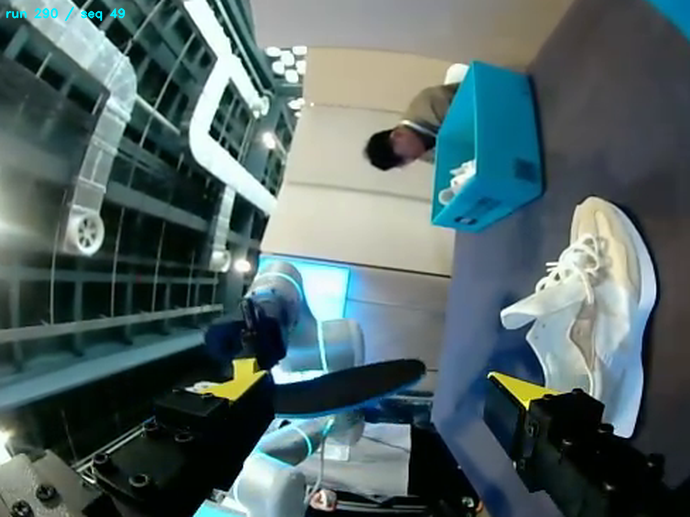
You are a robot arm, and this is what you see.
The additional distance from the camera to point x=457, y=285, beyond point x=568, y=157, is 0.56 m.
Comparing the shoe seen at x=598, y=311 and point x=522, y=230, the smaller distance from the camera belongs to the shoe seen at x=598, y=311.
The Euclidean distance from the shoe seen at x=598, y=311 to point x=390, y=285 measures 1.95 m.
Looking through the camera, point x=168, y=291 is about 5.61 m away.
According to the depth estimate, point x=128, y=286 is 4.50 m from the camera.
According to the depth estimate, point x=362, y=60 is 1.97 m from the camera.
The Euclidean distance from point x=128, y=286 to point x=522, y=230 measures 6.01 m.
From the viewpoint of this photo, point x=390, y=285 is 2.14 m away.
